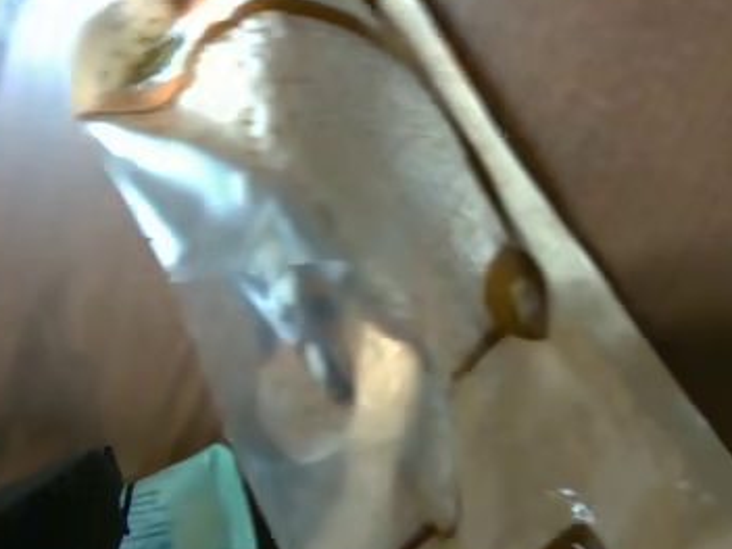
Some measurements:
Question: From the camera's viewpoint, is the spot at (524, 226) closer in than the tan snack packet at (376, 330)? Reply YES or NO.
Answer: NO

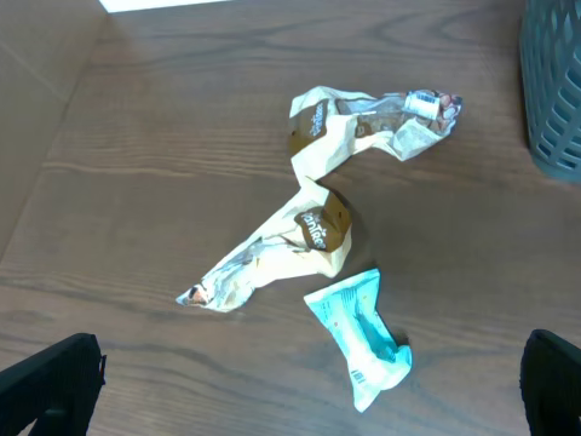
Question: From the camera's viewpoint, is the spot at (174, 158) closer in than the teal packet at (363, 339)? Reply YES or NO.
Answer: NO

